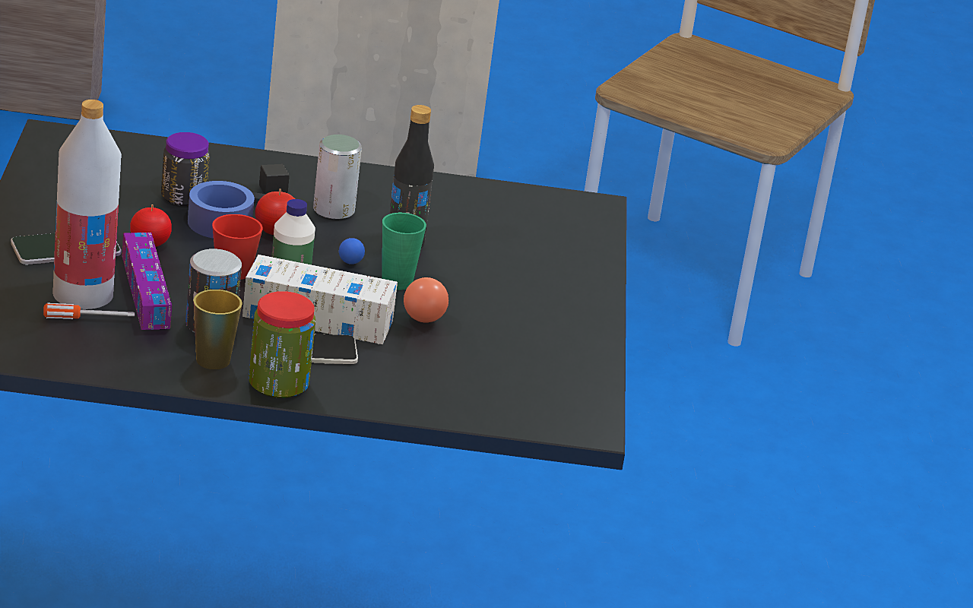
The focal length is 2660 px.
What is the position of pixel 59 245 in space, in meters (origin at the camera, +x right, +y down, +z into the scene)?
(-0.615, -0.085, 3.826)

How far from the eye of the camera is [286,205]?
4083 millimetres

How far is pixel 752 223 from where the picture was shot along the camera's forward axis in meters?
5.45

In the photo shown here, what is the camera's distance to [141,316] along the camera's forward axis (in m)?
3.83

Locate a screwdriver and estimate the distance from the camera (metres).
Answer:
(76, 311), 3.823 metres

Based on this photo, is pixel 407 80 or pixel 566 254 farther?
pixel 407 80

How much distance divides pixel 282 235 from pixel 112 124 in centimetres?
228.0

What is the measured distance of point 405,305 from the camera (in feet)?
12.87

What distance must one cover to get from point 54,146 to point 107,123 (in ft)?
6.09

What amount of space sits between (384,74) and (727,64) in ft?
2.49

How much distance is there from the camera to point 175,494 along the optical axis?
488.7 cm

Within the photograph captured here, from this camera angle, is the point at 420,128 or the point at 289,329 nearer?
the point at 289,329

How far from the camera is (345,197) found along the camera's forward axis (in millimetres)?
4162

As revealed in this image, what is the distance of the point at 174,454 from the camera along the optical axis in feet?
16.40

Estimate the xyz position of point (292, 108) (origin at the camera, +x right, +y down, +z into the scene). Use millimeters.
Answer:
(-432, -436, 5910)

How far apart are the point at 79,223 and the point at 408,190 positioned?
0.54 m

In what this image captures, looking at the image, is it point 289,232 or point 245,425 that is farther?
point 245,425

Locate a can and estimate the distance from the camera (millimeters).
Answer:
[337,177], 4139 millimeters

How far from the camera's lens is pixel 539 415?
376.3cm
